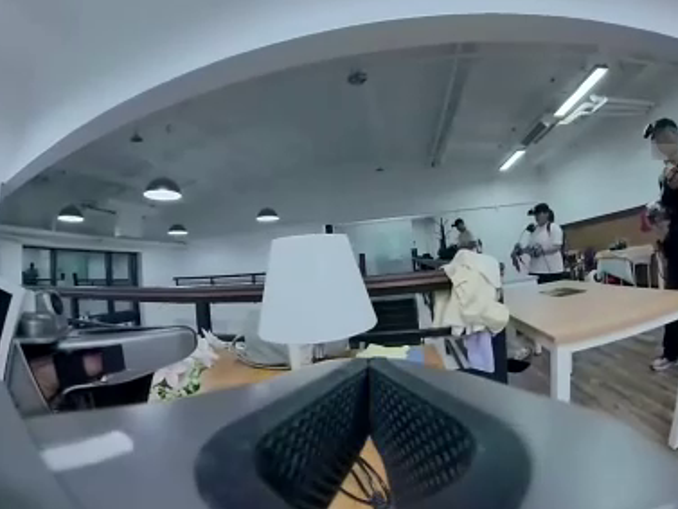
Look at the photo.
### I need the width of the lamp. Measure in millimetres.
171 millimeters

### Depth to the lamp, please. Measure in millimetres.
406 millimeters

